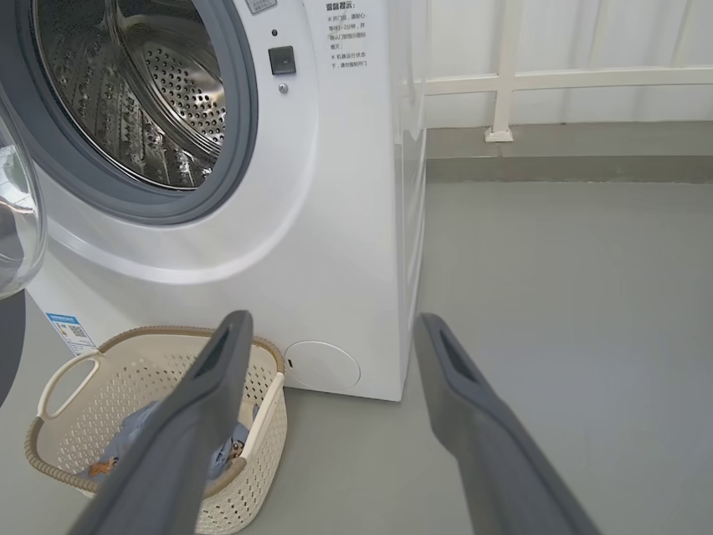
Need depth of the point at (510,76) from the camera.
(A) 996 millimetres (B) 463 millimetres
A
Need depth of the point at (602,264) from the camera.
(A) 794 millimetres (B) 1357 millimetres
A
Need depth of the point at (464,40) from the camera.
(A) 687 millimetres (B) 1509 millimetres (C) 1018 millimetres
C
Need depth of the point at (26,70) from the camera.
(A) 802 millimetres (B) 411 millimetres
B
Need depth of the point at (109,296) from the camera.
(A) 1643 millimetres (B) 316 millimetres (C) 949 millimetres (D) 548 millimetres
D
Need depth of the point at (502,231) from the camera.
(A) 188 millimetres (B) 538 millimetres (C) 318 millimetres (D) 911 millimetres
D
